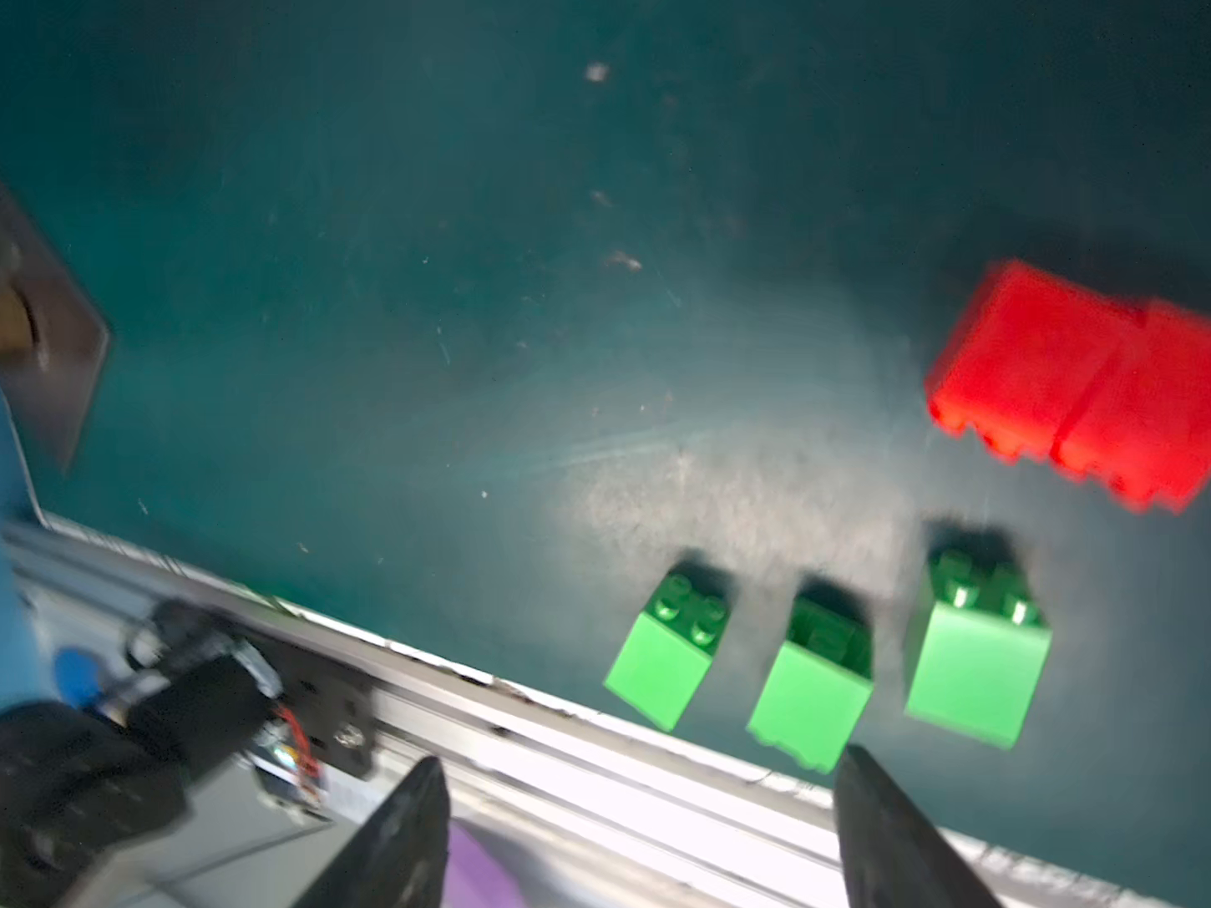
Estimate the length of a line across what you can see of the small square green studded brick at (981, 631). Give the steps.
Real span ≈ 5.2 cm
Edge pixels: (951, 729), (1002, 566)
Span in pixels = √((1002 − 951)² + (729 − 566)²) = 171 px
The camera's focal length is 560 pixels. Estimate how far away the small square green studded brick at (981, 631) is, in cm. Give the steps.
Distance from the camera = focal length × real span / span in pixels = 560 × 5.2 / 171 = 17.0 cm
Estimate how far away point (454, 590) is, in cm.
29.2
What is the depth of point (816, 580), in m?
0.21
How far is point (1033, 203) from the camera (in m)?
0.16
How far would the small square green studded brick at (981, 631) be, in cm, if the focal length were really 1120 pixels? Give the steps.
Distance from the camera = focal length × real span / span in pixels = 1120 × 5.2 / 171 = 34.1 cm
